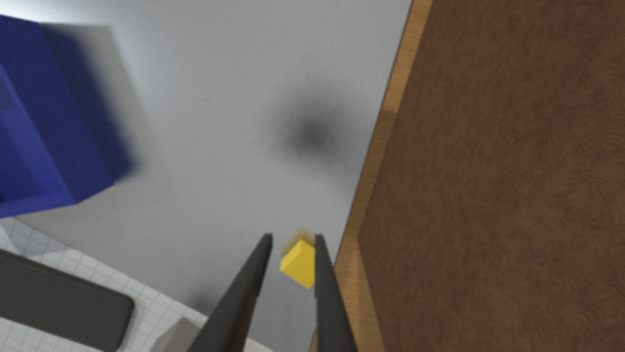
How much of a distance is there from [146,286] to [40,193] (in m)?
0.114

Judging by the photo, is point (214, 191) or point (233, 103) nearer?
point (233, 103)

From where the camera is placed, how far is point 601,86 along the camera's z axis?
295mm

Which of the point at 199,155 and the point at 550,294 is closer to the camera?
the point at 199,155

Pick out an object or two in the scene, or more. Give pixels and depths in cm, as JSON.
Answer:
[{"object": "phone", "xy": [62, 303], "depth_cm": 24.5}, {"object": "block", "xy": [300, 264], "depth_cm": 21.7}]

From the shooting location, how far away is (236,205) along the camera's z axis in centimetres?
21.9

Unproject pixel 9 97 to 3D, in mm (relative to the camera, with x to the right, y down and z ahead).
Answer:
(-214, -55, 190)

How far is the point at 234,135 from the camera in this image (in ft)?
0.654

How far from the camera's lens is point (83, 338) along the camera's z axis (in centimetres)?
25.9

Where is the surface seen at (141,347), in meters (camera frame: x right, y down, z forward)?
(-0.174, 0.174, 0.273)

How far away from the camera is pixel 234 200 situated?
217 millimetres

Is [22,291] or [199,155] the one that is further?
[22,291]

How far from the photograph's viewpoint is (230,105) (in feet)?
0.630

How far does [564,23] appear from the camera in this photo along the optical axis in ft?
1.171

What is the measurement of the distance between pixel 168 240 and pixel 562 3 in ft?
1.854

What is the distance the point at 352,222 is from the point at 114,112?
3.310 feet

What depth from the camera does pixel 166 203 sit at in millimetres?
219

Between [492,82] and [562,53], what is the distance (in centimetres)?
12.7
